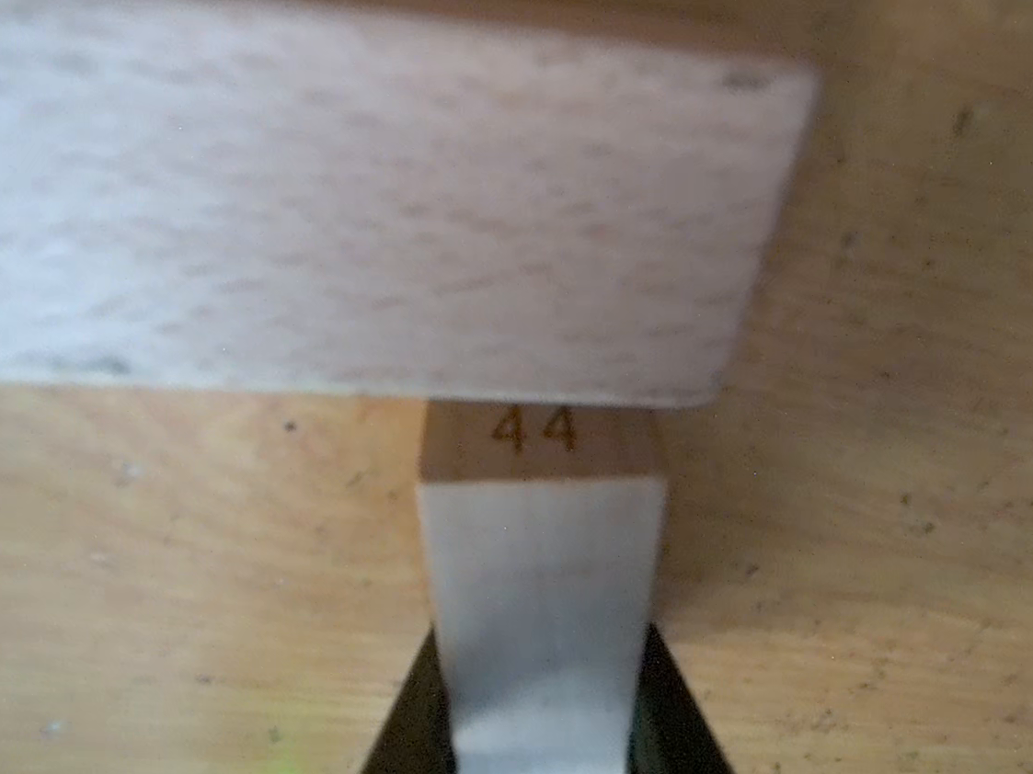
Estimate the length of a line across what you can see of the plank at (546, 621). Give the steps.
Real span ≈ 2.3 cm
Edges: (435, 617), (646, 625)
Span in the image = √((646 - 435)² + (625 - 617)²) = 211 px
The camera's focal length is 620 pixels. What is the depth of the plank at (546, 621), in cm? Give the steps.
Distance from the camera = focal length × real span / span in the image = 620 × 2.3 / 211 = 6.8 cm
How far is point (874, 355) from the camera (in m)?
0.072
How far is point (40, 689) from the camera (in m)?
0.092
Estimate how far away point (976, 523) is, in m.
0.090
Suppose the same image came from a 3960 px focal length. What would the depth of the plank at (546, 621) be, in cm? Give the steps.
Distance from the camera = focal length × real span / span in the image = 3960 × 2.3 / 211 = 43.2 cm
